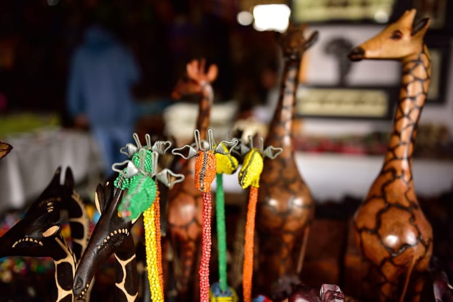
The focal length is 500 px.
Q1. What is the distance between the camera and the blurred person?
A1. Its depth is about 11.2 ft.

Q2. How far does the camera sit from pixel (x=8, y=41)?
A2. About 15.9 ft.

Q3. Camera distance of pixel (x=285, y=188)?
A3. Roughly 4.1 ft from the viewpoint.

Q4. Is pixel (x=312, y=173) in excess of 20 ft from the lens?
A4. no

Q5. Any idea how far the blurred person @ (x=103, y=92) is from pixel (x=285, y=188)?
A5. Around 7.9 ft, point to point.

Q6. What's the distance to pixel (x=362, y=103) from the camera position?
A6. 9.3 ft, roughly.

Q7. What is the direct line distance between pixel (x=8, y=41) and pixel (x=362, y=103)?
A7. Best guess: 11.8 ft.

